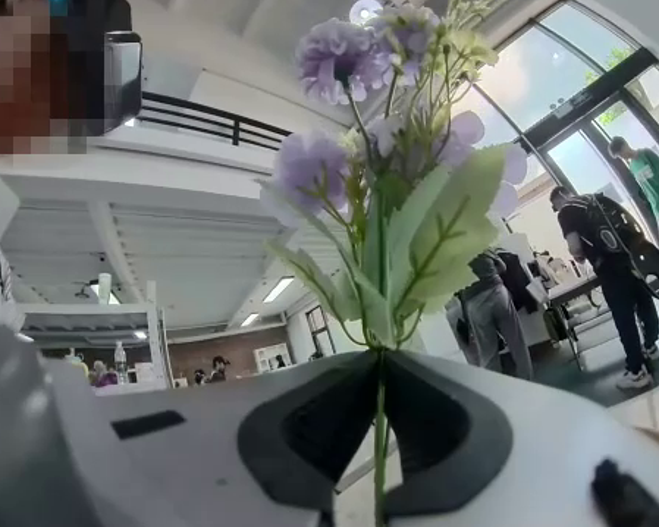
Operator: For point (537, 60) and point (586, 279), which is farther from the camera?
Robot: Point (537, 60).
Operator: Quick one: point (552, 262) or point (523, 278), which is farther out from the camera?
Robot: Point (523, 278).
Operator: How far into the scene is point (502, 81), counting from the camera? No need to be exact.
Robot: 7 feet.
